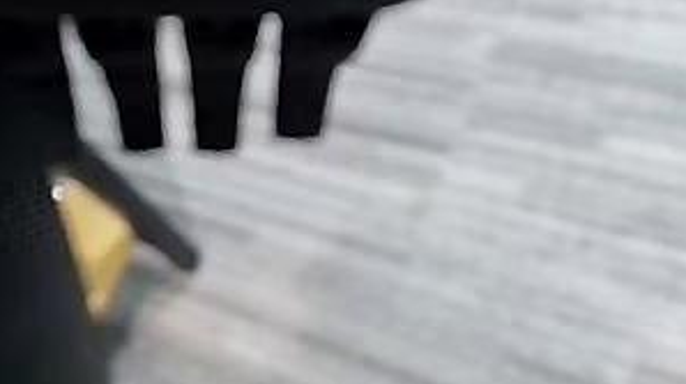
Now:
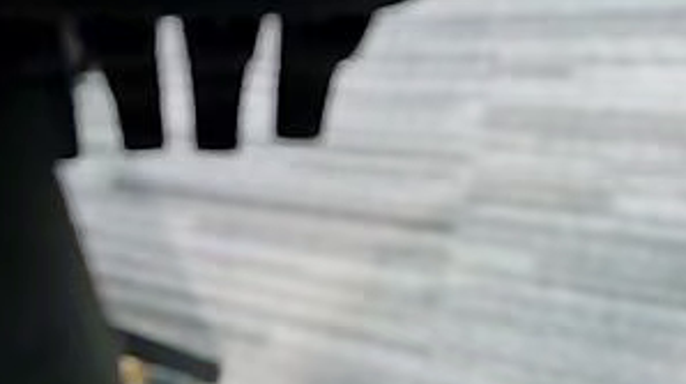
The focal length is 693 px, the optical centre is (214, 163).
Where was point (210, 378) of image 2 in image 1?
[188, 265]
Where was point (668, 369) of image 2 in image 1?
[634, 294]
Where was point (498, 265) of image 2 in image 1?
[486, 187]
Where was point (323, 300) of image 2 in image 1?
[308, 203]
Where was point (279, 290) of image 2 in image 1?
[264, 191]
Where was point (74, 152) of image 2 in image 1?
on the gripper
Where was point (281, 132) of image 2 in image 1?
on the gripper
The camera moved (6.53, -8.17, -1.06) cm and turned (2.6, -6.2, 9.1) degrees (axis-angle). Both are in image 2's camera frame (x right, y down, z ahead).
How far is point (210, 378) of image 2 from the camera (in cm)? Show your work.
In image 1: (188, 265)
Lens distortion: small
Without the rotation = (188, 265) rotated by (-2.6, 6.2, -9.1) degrees = (282, 295)
Parallax in y = 295 − 378 = -83 px
Pixels from centre = 295 − 163 = 132 px
Depth = (focal length × move down − pixels from centre × move ahead) / parallax = (693 × (-8.17) − 132 × (-1.06)) / (-83) = (-5661.81 − (-139.92)) / (-83) = -5521.89 / (-83) = 66.5 cm
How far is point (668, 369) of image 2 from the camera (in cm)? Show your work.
In image 1: (634, 294)
Lens distortion: small
Without the rotation = (634, 294) rotated by (-2.6, 6.2, -9.1) degrees = (768, 258)
Parallax in y = 258 − 369 = -111 px
Pixels from centre = 258 − 163 = 95 px
Depth = (focal length × move down − pixels from centre × move ahead) / parallax = (693 × (-8.17) − 95 × (-1.06)) / (-111) = (-5661.81 − (-100.7)) / (-111) = -5561.11 / (-111) = 50.1 cm
